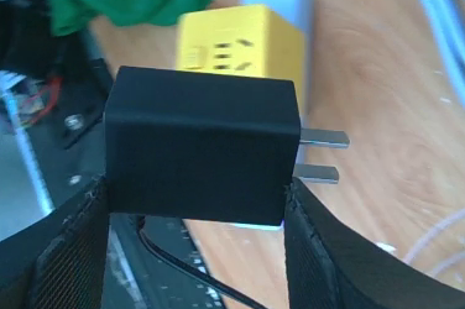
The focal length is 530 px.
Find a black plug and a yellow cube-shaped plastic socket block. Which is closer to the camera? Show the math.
Black plug: at (204, 135), depth ~ 12.9 cm
Yellow cube-shaped plastic socket block: at (238, 40), depth ~ 30.3 cm
Compare the depths: 12.9 < 30.3
Closer: black plug
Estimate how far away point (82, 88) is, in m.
0.486
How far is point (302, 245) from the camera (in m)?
0.101
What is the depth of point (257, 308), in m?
0.360
